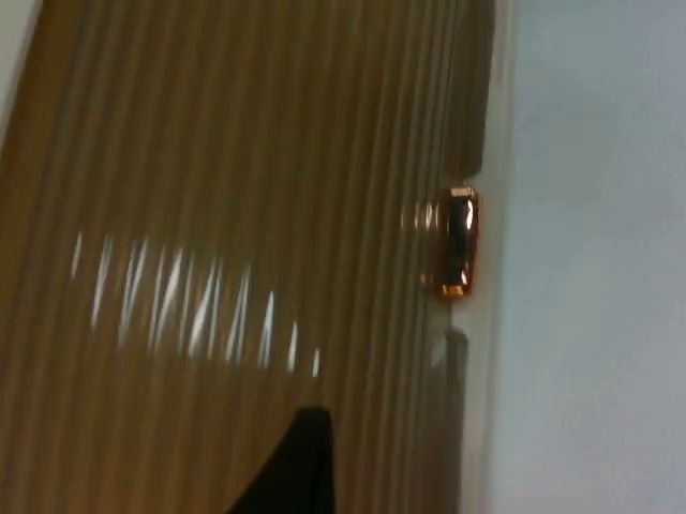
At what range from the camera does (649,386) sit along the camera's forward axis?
0.342 meters

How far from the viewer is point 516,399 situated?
1.205ft

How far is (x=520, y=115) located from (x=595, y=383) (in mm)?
169

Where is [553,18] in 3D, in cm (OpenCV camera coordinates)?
(13.0, -15.8, 41.8)

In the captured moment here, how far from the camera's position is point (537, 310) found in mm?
375

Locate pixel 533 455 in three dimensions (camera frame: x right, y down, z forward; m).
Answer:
(0.100, 0.101, 0.357)

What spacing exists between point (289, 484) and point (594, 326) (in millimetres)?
306

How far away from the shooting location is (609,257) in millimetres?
366

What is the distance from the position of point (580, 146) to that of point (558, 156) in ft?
0.043

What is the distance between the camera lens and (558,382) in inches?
14.20

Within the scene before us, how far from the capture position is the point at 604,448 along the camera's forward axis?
0.344 meters

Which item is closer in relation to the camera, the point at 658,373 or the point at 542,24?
the point at 658,373

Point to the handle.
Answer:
(459, 242)

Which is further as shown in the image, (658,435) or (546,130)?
(546,130)

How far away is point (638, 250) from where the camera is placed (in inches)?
14.22

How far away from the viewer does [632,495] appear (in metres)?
0.333
